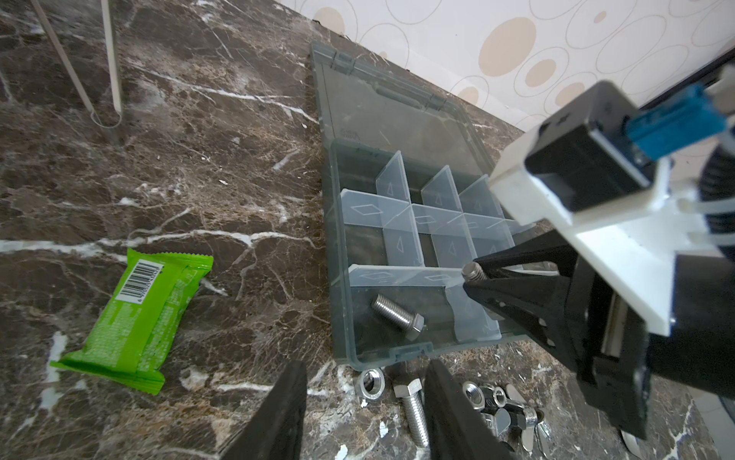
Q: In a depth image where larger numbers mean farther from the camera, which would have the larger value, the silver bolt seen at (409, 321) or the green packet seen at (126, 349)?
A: The silver bolt.
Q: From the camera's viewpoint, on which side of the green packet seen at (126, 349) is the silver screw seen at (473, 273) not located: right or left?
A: Left.
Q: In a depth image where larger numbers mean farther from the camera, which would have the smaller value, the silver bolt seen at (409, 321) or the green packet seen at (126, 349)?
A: The green packet.
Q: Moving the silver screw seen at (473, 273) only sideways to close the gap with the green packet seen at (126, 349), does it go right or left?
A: Left.
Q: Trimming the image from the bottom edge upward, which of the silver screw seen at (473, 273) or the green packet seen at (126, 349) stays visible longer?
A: The silver screw.
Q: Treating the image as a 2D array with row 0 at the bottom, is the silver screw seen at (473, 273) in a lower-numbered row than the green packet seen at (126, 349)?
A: No.
